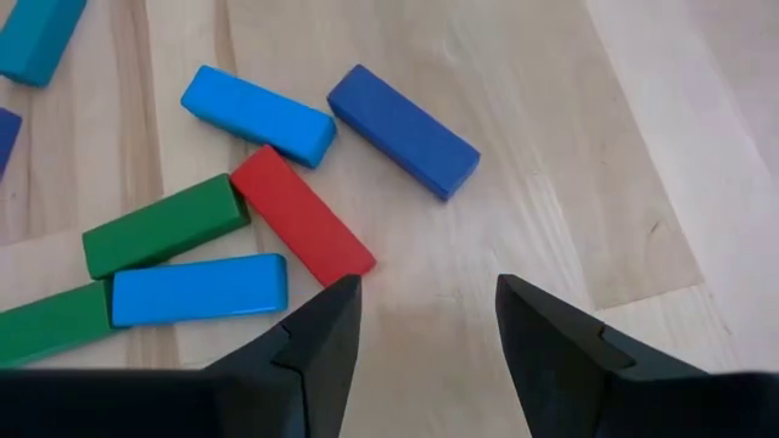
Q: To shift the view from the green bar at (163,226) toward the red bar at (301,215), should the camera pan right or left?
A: right
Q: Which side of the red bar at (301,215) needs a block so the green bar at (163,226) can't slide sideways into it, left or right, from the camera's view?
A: left
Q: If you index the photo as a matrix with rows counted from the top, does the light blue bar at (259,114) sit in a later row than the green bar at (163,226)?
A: no
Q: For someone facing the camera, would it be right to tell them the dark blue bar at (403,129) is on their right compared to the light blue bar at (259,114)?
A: no
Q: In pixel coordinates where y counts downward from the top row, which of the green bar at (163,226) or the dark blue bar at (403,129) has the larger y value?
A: the green bar
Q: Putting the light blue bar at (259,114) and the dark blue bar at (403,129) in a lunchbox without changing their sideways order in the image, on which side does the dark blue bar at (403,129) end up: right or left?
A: right
